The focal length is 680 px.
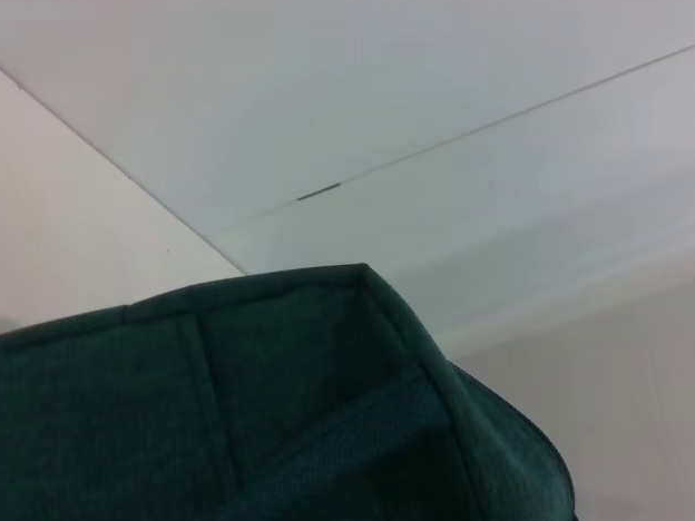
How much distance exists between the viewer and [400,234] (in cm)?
76.1

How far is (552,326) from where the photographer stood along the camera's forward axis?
4.626ft

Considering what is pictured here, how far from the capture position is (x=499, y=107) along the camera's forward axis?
0.57m

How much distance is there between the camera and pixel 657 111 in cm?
65.3

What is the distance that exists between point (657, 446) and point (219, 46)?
4.102ft

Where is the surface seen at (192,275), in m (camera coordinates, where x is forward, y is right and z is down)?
(0.580, -0.133, 0.013)

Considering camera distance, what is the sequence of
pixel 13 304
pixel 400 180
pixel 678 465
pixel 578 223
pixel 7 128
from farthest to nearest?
pixel 678 465, pixel 578 223, pixel 400 180, pixel 7 128, pixel 13 304

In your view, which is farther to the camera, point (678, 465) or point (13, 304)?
point (678, 465)

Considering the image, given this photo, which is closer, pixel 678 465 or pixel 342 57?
pixel 342 57

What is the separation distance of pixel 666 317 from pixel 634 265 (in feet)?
1.00

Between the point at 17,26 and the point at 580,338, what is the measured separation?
4.145 ft

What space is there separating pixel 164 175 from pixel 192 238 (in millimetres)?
98

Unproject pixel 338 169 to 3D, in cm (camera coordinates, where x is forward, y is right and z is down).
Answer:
(59.3, -0.8, -8.0)

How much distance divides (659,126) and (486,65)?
27.0 centimetres

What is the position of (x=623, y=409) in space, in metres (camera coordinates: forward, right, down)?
(1.367, 0.547, 0.296)

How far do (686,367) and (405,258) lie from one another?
2.652ft

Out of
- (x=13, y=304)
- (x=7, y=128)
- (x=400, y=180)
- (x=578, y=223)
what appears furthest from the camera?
(x=578, y=223)

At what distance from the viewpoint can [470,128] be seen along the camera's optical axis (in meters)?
0.59

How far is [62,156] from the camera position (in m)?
0.42

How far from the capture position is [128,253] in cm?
46.3

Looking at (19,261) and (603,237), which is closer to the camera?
(19,261)

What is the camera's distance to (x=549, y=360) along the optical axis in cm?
141.4

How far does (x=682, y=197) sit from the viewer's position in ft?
2.94
